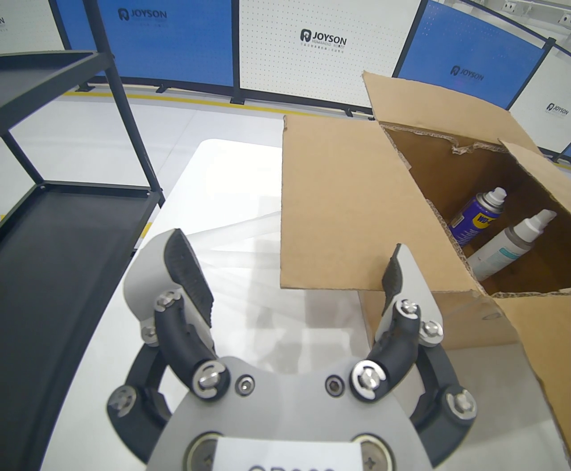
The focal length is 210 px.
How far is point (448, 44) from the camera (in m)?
1.78
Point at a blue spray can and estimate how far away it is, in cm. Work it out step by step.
Location: (480, 215)
Opposite edges: (468, 202), (489, 225)
Apparent span = √((489 − 468)² + (225 − 202)²) = 31 px
Actual span ≈ 4.5 cm
Depth = focal length × actual span / apparent span = 210 × 4.5 / 31 = 30.5 cm
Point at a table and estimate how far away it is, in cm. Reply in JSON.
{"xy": [213, 177], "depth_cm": 40.3}
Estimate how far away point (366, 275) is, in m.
0.13
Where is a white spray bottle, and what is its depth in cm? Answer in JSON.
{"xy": [508, 250], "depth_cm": 26.5}
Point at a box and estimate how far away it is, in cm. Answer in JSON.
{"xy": [348, 192], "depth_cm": 17.2}
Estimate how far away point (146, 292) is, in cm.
8.4
